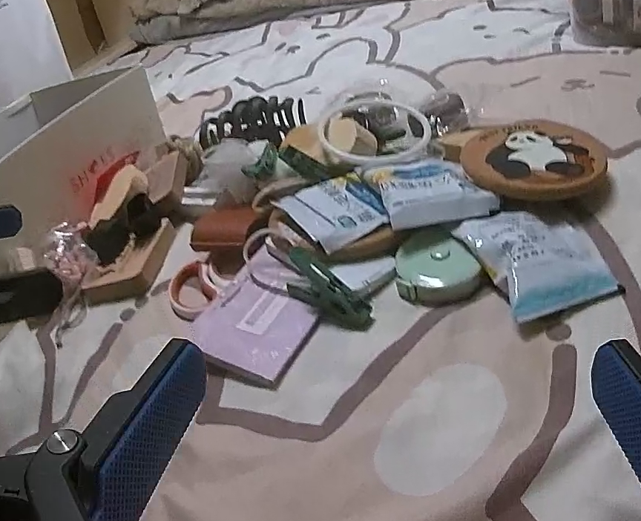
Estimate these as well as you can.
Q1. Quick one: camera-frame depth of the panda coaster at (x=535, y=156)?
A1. 25.6cm

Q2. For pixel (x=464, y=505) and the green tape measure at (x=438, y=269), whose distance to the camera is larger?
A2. The green tape measure at (x=438, y=269)

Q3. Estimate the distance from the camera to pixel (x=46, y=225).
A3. 35.9cm

